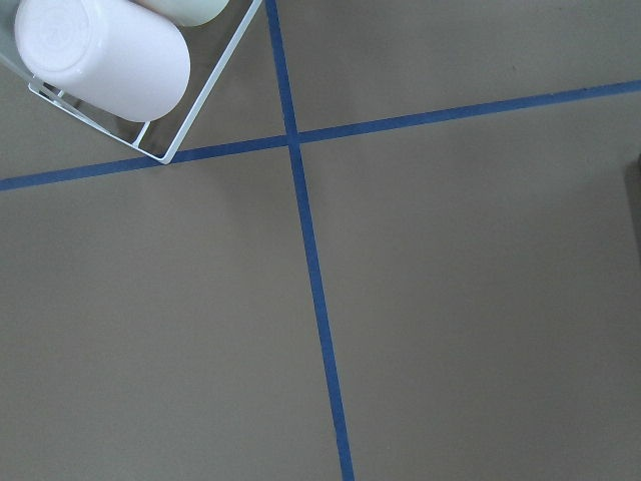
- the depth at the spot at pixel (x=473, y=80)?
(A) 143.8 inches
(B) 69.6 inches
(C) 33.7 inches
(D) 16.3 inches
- D
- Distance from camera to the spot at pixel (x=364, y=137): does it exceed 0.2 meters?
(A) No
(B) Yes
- B
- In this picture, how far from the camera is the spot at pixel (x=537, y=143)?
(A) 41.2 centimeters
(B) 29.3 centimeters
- A
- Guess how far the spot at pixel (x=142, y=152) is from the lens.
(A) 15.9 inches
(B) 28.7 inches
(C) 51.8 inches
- A
